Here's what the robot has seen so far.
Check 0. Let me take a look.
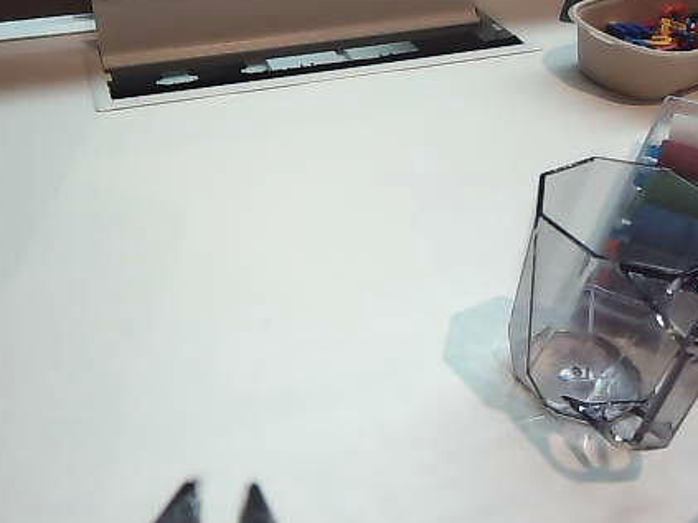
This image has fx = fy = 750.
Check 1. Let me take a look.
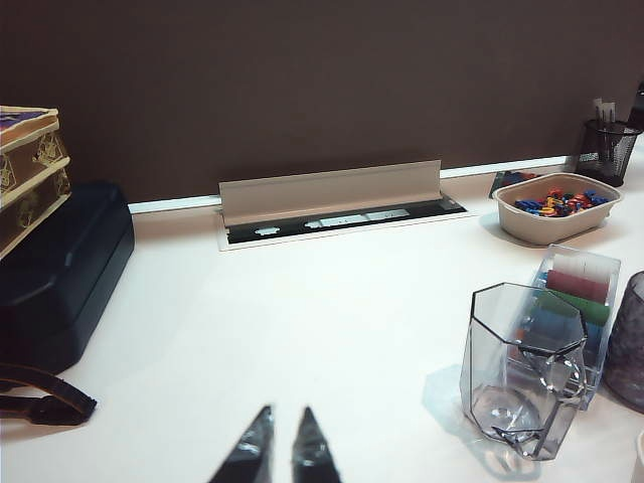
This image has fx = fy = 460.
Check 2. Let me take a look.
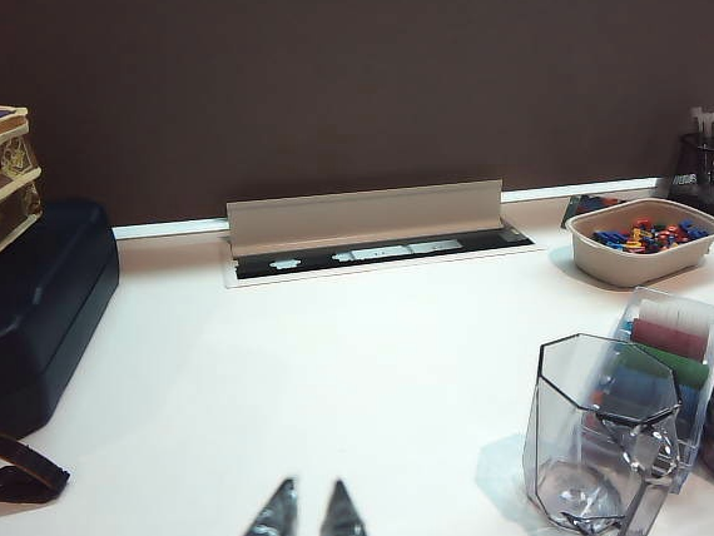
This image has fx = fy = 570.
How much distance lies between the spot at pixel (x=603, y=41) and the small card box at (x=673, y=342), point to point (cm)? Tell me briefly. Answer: Close to 46.2 cm.
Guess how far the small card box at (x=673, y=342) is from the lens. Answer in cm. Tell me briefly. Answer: That's 47.3 cm.
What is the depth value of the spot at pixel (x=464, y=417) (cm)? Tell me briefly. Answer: 44.1 cm.
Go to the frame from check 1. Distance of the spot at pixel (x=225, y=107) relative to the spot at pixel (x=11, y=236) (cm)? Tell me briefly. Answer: Around 33.6 cm, point to point.
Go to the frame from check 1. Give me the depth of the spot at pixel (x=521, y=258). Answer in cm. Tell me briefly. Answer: 59.6 cm.
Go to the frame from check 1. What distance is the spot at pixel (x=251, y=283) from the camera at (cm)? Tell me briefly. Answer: Estimated at 54.8 cm.
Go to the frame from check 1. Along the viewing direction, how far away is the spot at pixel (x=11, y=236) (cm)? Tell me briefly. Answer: It's about 44.1 cm away.
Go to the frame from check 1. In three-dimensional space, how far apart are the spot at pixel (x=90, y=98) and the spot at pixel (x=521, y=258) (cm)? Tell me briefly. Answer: Somewhere around 61.0 cm.
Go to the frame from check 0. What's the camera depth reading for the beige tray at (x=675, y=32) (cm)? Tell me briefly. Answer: Roughly 65.7 cm from the viewpoint.
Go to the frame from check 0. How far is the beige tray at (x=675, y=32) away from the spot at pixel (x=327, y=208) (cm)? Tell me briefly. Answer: Just about 37.7 cm.
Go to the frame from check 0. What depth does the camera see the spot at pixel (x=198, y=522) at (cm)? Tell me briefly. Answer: About 31.4 cm from the camera.
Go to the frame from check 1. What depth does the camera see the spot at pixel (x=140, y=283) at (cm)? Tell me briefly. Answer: That's 54.9 cm.
